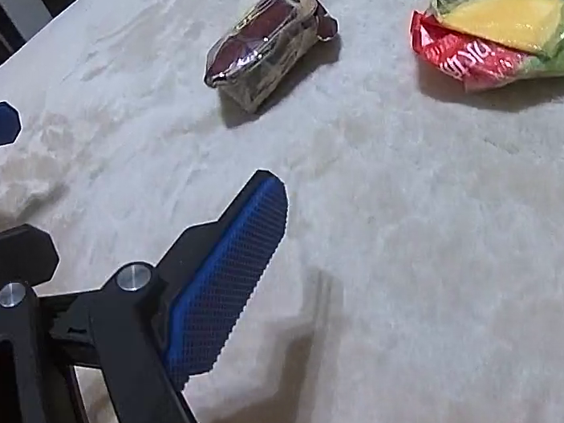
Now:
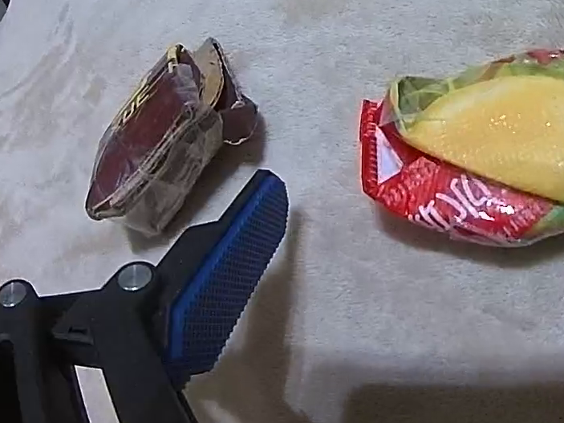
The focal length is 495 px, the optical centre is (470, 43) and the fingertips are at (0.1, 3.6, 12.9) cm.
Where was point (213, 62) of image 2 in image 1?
out of view
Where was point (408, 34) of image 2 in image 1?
out of view
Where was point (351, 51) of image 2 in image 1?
out of view
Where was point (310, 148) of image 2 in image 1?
[372, 49]
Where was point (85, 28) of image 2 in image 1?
out of view
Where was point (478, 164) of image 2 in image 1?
[484, 33]
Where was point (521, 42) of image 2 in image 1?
out of view
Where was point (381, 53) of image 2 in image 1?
out of view
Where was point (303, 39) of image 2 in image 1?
out of view
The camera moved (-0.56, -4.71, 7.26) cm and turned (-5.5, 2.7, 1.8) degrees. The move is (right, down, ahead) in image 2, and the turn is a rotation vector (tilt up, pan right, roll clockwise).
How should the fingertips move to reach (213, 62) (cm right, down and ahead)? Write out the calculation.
In image 1: out of view, so can't triangulate
Estimated depth ≈ 13.9 cm
Right of the camera ≈ -8.0 cm
Down from the camera ≈ 0.6 cm
Offset = (right, down, depth) - fingertips = (-8.0, 0.6, 13.9) - (0.1, 3.6, 12.9) = (-8.1, -3.0, 1.0) cm
Between the fingers? no
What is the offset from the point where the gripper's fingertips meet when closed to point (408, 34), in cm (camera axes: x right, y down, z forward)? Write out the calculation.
In image 1: out of view, so can't triangulate
Estimated depth ≈ 15.4 cm
Right of the camera = (x - centre x) * depth / focal length = (408 - 470) * 15.4 / 495 = -1.9 cm
Down from the camera = (y - centre y) * depth / focal length = (34 - 43) * 15.4 / 495 = -0.3 cm
Offset = (right, down, depth) - fingertips = (-1.9, -0.3, 15.4) - (0.1, 3.6, 12.9) = (-2.0, -3.9, 2.5) cm
Between the fingers? no
